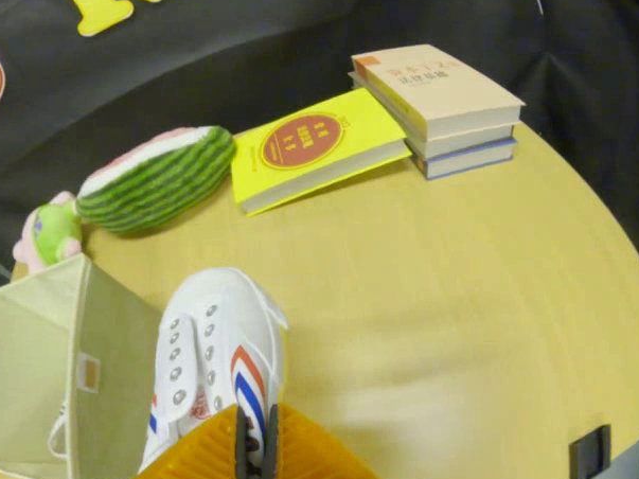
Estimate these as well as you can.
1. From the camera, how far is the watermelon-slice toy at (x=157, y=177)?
Approximately 45.8 centimetres
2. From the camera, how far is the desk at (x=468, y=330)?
Approximately 34.4 centimetres
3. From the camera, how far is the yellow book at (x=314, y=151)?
Approximately 50.3 centimetres
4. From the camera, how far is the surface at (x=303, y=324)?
Approximately 38.9 centimetres
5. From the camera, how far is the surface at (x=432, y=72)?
Approximately 48.4 centimetres
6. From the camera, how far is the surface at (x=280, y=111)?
Approximately 70.5 centimetres
